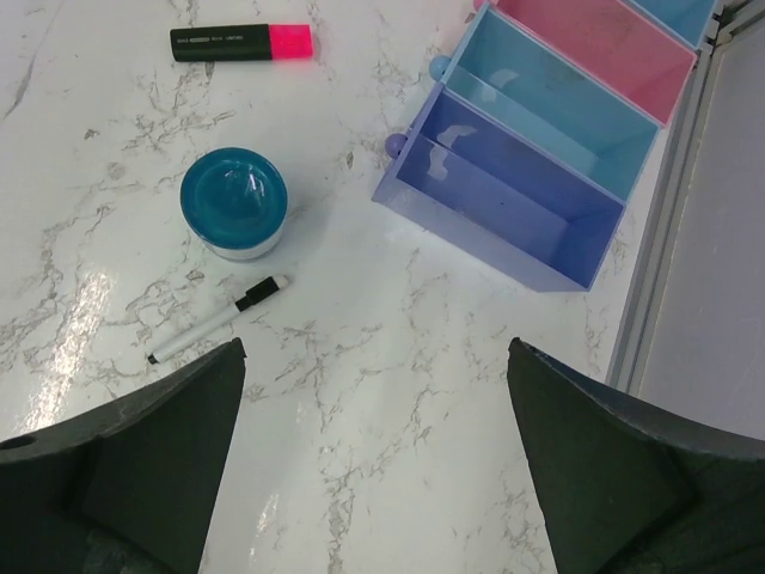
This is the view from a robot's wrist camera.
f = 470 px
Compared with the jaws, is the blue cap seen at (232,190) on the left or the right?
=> left
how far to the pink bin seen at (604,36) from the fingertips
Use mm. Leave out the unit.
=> 388
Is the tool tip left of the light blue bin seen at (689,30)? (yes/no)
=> Yes
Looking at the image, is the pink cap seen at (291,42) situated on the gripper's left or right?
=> left
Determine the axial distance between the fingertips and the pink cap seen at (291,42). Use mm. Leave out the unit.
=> 298
